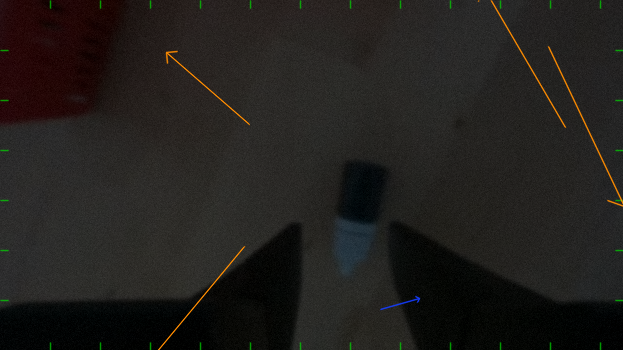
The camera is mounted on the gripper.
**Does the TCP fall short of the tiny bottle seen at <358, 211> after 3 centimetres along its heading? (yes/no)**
No

